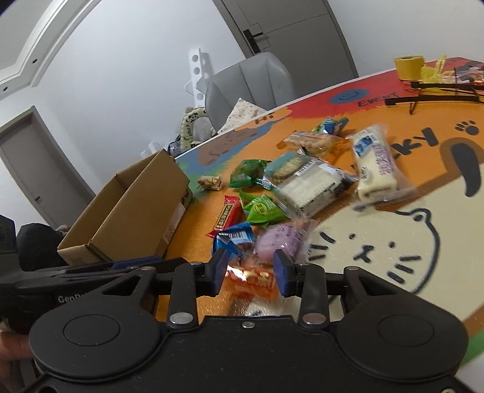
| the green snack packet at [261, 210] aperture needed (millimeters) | 44 |
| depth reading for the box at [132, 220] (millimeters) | 252 |
